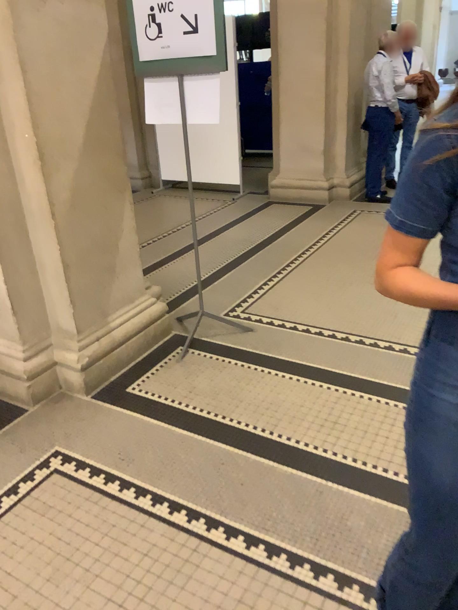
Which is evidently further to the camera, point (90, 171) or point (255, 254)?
point (255, 254)

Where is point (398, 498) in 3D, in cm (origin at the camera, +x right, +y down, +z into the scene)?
(60, 69, 181)

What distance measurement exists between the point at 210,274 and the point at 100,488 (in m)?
2.20

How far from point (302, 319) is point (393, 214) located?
225cm

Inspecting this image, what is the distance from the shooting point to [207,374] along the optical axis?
2.68 meters

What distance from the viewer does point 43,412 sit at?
2.45m

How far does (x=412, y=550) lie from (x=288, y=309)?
7.41ft

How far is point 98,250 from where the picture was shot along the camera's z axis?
2566 mm

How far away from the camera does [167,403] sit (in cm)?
246

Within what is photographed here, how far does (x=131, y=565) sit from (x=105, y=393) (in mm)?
1049

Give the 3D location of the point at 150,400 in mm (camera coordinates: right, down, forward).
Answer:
(-389, 474, 2490)

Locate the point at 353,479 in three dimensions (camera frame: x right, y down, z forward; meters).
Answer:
(0.46, 0.66, 1.93)

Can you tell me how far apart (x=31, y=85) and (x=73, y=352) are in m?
1.21

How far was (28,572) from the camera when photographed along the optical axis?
5.40ft

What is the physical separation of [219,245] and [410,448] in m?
3.60

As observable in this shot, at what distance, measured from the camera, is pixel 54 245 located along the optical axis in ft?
7.66

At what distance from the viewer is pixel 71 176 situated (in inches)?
91.6

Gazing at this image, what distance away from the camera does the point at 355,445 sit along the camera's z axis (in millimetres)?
2096

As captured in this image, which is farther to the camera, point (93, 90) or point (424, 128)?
point (93, 90)

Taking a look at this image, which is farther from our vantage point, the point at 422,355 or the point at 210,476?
the point at 210,476

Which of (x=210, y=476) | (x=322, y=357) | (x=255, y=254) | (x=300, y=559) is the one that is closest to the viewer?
(x=300, y=559)

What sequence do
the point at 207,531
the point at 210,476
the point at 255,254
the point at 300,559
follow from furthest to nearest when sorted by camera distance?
the point at 255,254, the point at 210,476, the point at 207,531, the point at 300,559

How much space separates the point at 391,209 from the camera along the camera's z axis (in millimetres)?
941
